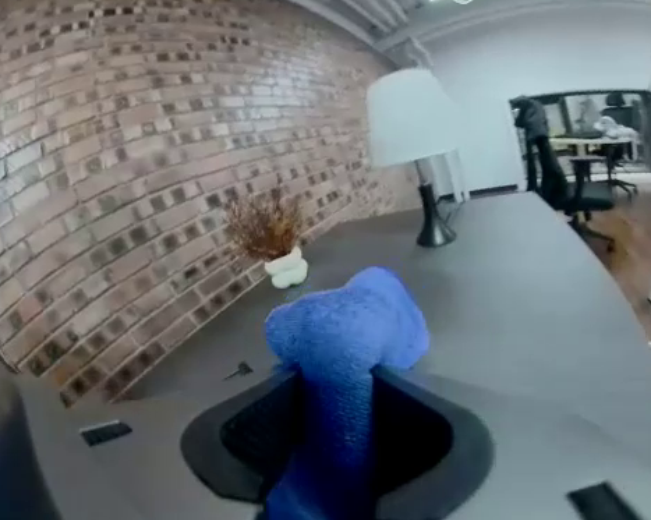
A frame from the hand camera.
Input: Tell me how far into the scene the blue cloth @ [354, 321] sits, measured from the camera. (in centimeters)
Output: 9.3cm
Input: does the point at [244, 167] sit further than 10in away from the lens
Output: Yes
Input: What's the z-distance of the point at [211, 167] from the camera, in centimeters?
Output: 65.4cm
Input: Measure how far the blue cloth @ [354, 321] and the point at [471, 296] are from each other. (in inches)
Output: 10.4in
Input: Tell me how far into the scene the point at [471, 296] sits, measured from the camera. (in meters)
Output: 0.263m
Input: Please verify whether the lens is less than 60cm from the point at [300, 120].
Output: No
